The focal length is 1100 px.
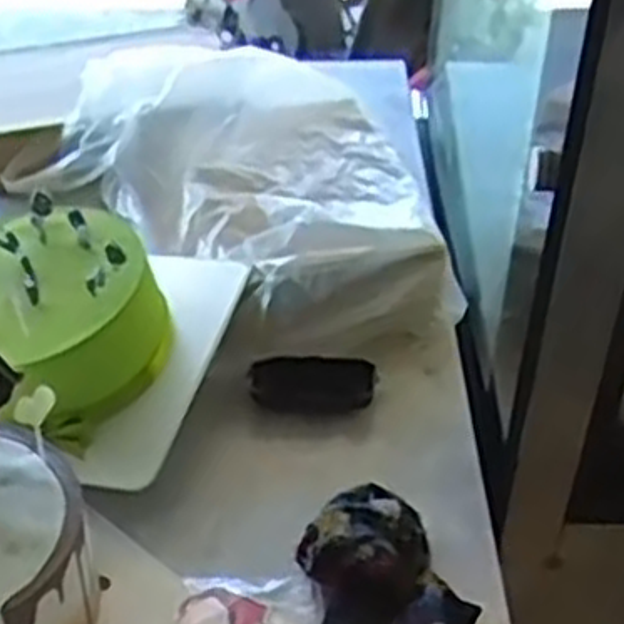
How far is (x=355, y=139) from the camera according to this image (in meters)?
1.151

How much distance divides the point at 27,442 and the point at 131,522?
124 millimetres

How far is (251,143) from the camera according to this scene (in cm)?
112.5

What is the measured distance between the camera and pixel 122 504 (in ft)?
2.780

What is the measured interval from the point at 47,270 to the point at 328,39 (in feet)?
6.296

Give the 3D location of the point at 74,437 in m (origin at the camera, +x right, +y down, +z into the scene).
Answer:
(-0.188, 0.099, 0.857)

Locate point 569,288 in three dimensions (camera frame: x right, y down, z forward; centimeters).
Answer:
(20.0, -1.7, 87.0)

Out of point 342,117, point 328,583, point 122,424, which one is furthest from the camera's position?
point 342,117

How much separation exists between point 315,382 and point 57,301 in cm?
23.2

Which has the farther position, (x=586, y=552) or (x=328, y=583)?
(x=586, y=552)

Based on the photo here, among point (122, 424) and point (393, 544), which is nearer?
point (393, 544)

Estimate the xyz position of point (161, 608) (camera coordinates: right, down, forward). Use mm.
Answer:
(-111, 217, 786)

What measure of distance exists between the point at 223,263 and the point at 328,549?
0.321 meters

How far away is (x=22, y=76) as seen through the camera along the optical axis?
130.3cm

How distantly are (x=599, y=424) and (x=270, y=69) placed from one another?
1.592 ft

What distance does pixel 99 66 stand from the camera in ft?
3.741

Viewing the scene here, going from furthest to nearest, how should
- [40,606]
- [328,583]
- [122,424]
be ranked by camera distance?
[122,424], [328,583], [40,606]

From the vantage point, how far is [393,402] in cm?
96.6

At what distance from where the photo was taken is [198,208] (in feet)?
3.471

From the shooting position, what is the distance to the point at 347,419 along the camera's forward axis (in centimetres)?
93.7

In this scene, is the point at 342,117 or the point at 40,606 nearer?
the point at 40,606

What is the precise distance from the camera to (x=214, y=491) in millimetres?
868

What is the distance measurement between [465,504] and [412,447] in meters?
0.076
